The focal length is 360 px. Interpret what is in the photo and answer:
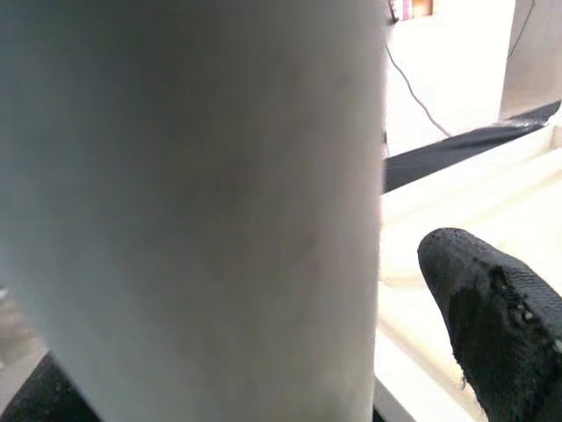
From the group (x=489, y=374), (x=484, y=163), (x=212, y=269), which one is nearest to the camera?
(x=212, y=269)

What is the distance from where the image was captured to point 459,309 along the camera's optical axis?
75mm

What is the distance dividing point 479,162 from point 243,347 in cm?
50.5

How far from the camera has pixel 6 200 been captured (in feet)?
0.220

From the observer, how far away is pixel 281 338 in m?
0.046

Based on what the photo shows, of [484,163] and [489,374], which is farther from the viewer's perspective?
[484,163]

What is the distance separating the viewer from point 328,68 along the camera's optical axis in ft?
0.215

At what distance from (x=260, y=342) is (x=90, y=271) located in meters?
0.022

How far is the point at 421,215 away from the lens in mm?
405

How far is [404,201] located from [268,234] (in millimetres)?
399

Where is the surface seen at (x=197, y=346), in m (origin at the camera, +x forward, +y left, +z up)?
(0.044, 0.011, -0.017)

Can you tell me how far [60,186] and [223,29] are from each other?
5.2cm

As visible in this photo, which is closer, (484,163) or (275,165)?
(275,165)

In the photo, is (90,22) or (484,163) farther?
(484,163)

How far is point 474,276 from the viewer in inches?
2.86

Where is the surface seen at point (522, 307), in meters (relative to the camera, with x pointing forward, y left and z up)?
(0.062, -0.042, -0.017)

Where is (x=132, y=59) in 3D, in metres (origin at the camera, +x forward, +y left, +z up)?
(0.055, 0.024, 0.023)

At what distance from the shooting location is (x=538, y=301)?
0.203 feet

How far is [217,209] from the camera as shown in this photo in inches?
1.57

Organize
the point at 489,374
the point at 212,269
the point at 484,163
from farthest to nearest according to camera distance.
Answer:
the point at 484,163 → the point at 489,374 → the point at 212,269

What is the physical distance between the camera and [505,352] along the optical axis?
0.206 ft

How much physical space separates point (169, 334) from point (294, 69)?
0.046 metres
